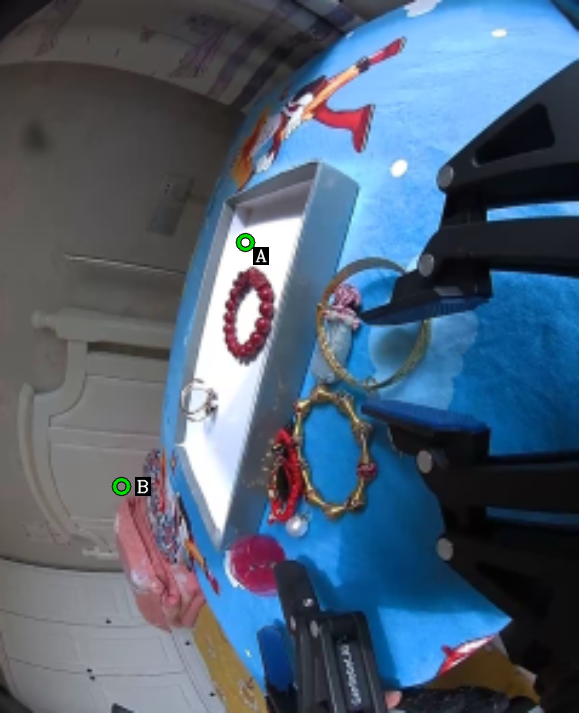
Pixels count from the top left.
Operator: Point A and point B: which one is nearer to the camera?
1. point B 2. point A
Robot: 2
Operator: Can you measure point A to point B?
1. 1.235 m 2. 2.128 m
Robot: 1
